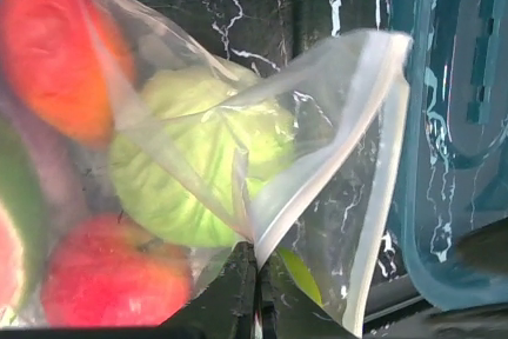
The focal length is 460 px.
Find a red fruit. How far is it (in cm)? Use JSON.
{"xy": [113, 278], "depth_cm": 25.2}
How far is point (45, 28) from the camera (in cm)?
24.4
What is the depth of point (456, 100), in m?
0.381
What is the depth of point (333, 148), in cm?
15.1
